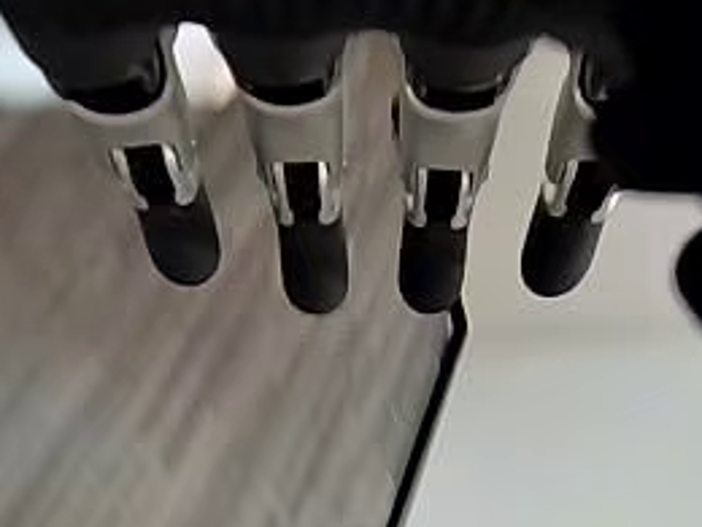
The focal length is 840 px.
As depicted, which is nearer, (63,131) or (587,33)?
(587,33)

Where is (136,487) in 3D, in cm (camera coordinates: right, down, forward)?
(-25.1, 25.9, 95.7)

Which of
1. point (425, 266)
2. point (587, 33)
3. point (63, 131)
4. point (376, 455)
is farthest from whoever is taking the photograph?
point (376, 455)

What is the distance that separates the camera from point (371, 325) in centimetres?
144.7

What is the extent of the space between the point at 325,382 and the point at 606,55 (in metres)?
1.266

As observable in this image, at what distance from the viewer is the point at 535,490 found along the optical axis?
56.05 inches

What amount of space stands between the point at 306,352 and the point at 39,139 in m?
0.516

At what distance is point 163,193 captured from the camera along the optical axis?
148 millimetres

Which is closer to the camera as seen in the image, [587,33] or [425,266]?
[587,33]

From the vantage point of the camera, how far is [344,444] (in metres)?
1.356

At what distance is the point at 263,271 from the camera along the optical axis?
1.188 metres

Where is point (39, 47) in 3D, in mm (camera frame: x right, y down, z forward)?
(-33, -22, 96)

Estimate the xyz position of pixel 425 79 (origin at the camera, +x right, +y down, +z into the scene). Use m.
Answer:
(0.011, -0.026, 0.135)

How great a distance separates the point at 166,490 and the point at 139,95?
94.4 centimetres

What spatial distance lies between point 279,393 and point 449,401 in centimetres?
55.5

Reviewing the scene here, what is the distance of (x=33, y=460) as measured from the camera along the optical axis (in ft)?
2.773

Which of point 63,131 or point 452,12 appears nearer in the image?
point 452,12

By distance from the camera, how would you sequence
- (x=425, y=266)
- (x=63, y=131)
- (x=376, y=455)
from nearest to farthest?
1. (x=425, y=266)
2. (x=63, y=131)
3. (x=376, y=455)

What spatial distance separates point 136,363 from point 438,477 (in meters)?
0.747

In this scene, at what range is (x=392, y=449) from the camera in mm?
1497

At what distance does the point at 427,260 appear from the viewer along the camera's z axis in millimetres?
175

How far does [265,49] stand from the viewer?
107mm
